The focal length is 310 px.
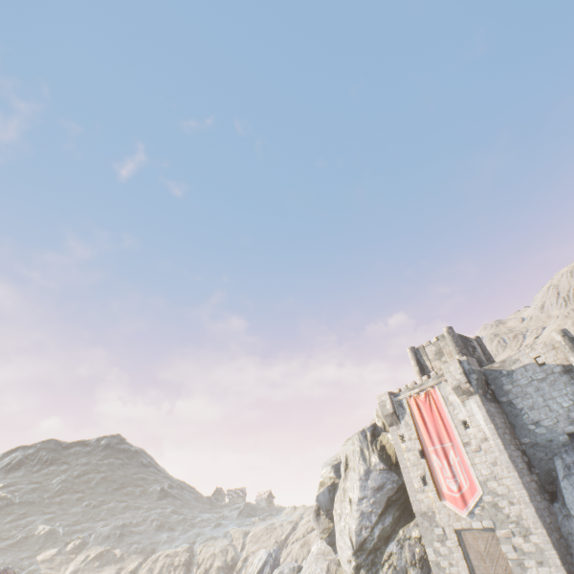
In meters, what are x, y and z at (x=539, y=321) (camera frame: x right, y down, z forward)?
(63.13, 9.10, 75.71)

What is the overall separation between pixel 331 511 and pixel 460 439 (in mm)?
20614

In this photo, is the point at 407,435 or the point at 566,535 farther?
the point at 407,435

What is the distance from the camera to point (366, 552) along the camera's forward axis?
2690 centimetres

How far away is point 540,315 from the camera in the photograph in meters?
77.6

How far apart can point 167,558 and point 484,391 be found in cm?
6487

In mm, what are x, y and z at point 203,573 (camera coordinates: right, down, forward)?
(-13977, 48182, 50876)

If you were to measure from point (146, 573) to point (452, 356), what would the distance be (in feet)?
205

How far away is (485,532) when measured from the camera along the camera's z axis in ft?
67.7

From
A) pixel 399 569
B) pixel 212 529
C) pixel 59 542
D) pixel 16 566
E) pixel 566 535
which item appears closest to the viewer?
pixel 566 535

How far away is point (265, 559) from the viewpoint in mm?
41196

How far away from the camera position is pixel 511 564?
18935 millimetres

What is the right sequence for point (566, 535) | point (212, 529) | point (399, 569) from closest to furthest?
point (566, 535) → point (399, 569) → point (212, 529)

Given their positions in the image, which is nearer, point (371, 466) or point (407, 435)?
point (407, 435)

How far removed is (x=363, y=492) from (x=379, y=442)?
194 inches

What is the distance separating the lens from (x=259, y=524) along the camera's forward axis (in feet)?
234

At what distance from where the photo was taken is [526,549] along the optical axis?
730 inches

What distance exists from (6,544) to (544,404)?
9585cm

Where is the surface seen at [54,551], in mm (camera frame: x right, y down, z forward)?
(-46167, 52757, 60748)

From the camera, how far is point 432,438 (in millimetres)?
24771

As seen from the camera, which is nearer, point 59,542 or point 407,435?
point 407,435

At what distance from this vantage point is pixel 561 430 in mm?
20877

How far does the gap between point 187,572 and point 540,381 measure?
63.3 metres
